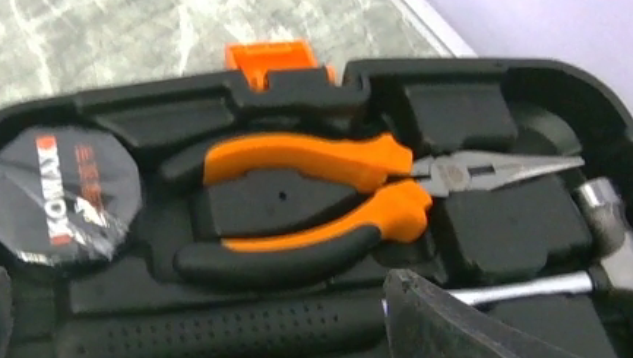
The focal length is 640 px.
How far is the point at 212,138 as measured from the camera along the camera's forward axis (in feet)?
0.741

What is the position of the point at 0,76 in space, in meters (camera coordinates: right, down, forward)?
(-0.133, -0.043, 0.251)

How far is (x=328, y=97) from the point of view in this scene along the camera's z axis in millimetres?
237

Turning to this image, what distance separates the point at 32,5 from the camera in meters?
0.274

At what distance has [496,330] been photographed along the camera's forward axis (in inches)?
4.22

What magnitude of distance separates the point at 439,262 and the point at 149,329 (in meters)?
0.105

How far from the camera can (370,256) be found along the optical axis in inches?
9.01

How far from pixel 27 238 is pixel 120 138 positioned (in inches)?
1.91

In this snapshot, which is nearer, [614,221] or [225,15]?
[614,221]

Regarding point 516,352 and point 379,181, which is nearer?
point 516,352

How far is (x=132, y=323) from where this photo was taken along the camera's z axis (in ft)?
0.625

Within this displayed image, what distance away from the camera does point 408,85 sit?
25.3 centimetres

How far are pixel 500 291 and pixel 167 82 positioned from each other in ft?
0.448

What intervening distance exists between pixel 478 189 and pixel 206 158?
100 mm

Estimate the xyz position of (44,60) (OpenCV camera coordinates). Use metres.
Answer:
(-0.117, -0.051, 0.260)

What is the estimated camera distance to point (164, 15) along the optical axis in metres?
0.286

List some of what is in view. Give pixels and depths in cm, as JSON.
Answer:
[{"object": "black tool case", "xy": [320, 294], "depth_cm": 21.4}]

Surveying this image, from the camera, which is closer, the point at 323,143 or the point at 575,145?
the point at 323,143
